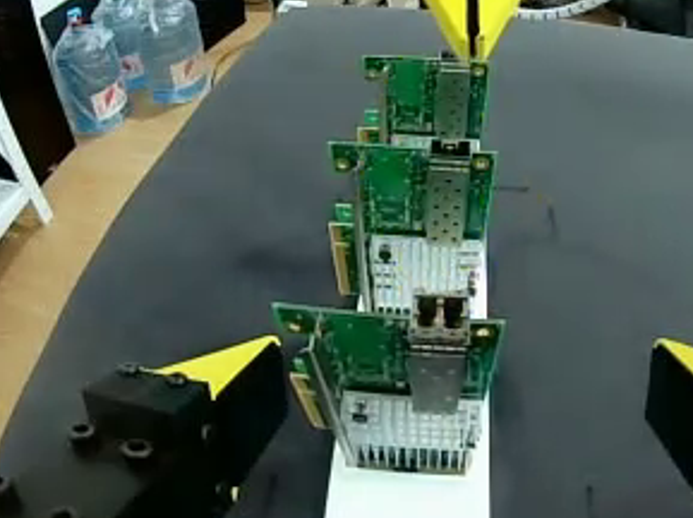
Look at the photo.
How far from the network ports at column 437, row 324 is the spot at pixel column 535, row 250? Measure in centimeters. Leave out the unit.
24.2
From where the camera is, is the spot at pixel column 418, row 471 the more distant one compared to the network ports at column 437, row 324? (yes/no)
Yes.
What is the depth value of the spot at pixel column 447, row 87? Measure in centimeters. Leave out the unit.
23.8
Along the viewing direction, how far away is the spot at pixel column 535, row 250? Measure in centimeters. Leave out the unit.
34.2
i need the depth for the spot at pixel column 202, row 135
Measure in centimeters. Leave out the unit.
46.7
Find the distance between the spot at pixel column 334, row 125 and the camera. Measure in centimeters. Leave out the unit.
46.3
